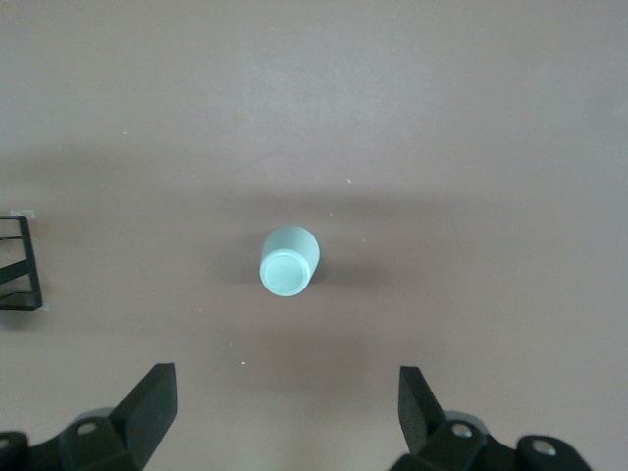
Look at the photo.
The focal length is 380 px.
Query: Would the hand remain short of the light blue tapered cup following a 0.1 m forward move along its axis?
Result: Yep
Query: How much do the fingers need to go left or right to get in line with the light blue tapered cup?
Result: 0.015 m left
